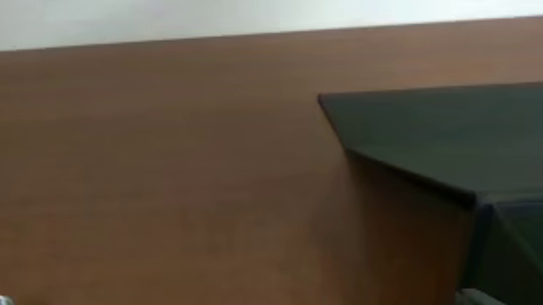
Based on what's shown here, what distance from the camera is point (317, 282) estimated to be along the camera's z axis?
13.36 inches

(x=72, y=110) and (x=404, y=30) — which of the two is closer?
(x=72, y=110)

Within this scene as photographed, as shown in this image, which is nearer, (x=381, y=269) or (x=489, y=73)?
(x=381, y=269)

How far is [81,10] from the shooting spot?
1.824 feet

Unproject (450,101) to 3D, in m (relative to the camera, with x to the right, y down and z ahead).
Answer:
(0.143, -0.043, 0.516)

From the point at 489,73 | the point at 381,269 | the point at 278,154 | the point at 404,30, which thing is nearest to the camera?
the point at 381,269

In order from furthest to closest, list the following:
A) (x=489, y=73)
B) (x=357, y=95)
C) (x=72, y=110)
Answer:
(x=489, y=73) > (x=357, y=95) > (x=72, y=110)

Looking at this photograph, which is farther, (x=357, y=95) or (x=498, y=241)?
(x=357, y=95)

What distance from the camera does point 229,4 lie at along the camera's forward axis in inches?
23.27

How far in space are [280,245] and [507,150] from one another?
176 mm

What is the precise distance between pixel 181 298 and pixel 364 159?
18.0cm

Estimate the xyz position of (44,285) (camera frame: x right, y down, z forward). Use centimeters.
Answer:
(-12.5, 7.5, 31.8)

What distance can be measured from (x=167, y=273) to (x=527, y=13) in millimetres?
523

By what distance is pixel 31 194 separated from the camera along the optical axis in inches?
14.98

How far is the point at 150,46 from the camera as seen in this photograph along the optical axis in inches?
23.00

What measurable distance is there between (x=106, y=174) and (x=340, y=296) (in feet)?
0.58

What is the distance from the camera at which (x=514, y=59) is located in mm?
591

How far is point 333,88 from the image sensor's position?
0.53 metres

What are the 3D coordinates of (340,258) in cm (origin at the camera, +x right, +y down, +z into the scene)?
(3.8, 6.0, 35.7)

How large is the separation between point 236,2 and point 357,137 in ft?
0.70

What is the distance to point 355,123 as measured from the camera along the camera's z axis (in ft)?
1.58

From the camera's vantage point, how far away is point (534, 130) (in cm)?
48.4

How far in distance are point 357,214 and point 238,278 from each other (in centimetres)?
9.4
